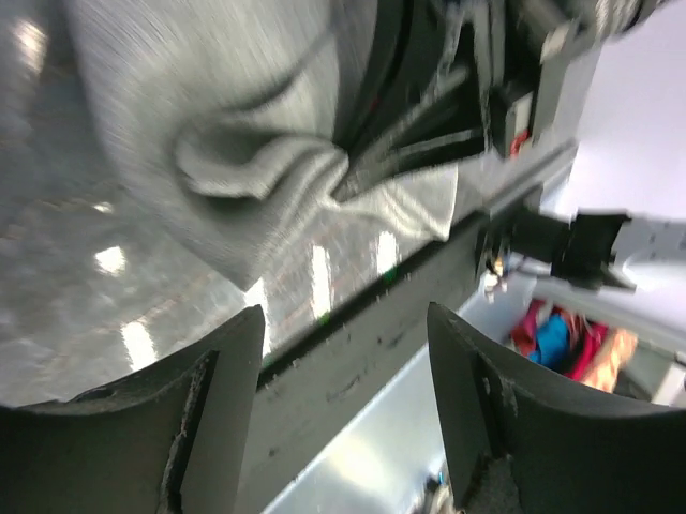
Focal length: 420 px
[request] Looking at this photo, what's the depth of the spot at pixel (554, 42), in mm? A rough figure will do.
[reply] The depth is 115 mm.
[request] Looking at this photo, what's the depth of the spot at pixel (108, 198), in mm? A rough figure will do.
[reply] The depth is 143 mm.
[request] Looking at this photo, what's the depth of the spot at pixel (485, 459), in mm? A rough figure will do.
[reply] The depth is 86 mm.
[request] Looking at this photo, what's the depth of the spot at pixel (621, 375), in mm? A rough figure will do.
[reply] The depth is 921 mm.
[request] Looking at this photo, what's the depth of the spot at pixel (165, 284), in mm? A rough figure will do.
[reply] The depth is 173 mm.
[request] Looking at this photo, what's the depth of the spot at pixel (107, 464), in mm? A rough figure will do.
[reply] The depth is 56 mm.
